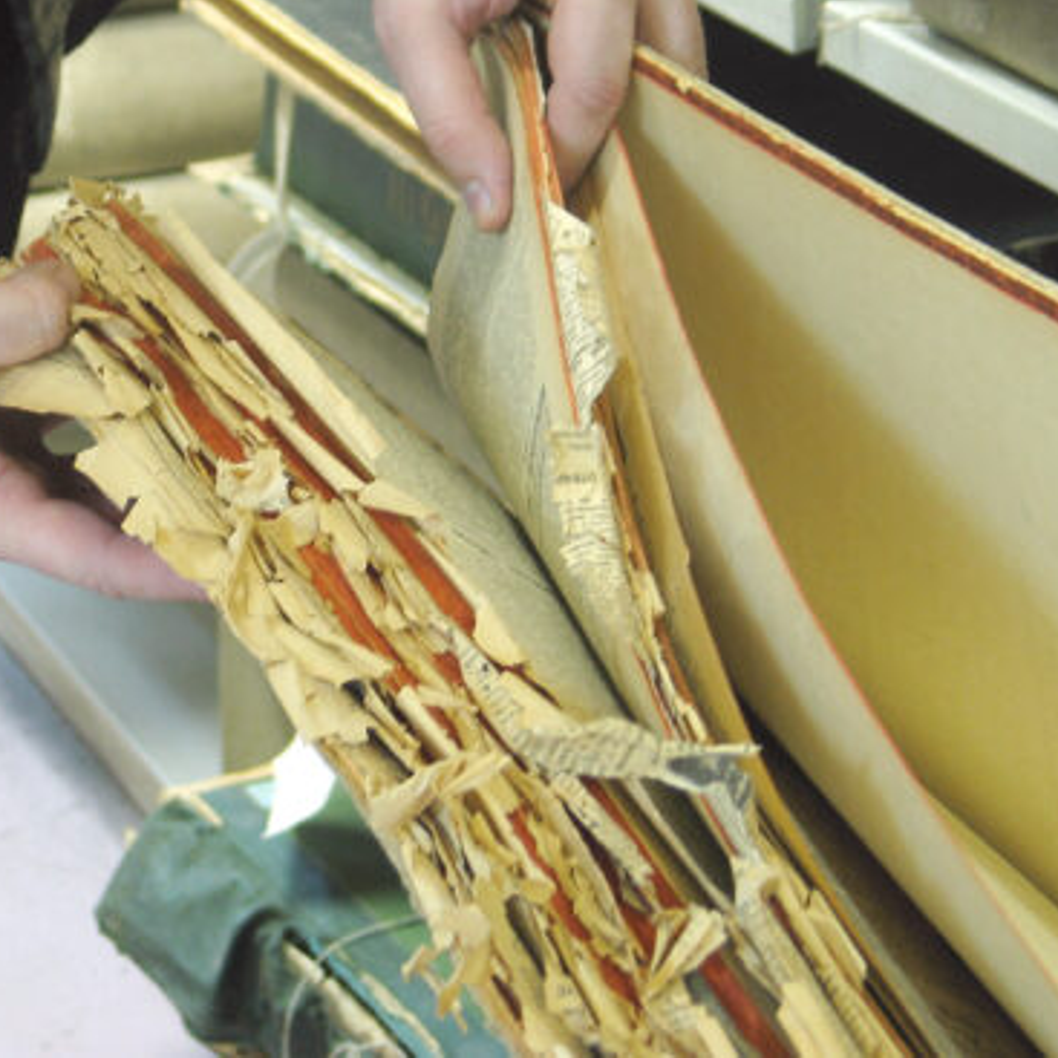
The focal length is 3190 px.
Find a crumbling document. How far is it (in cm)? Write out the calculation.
Pixel: (465, 647)
Edges: (85, 188), (785, 1045)
Apparent size = √((785 − 85)² + (1045 − 188)²) = 1107 px
Actual size ≈ 41.0 cm
Distance from the camera = focal length × actual size / apparent size = 3190 × 41.0 / 1107 = 118.1 cm
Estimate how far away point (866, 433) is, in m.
1.31
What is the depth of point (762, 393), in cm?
137.2
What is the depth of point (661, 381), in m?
1.24
